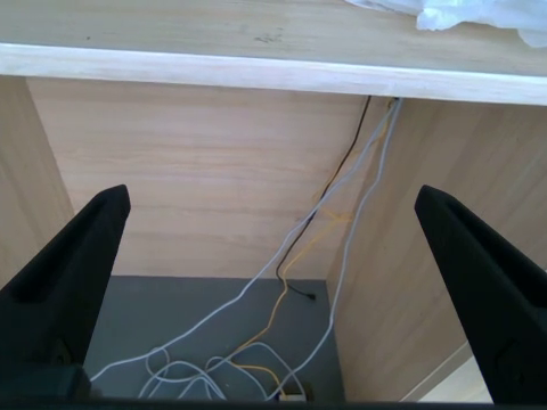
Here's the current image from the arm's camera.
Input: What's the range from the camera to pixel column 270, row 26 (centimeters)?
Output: 25.7 cm.
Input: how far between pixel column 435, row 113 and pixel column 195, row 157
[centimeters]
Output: 49.6 cm.
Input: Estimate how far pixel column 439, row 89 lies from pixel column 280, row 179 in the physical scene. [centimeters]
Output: 66.9 cm.
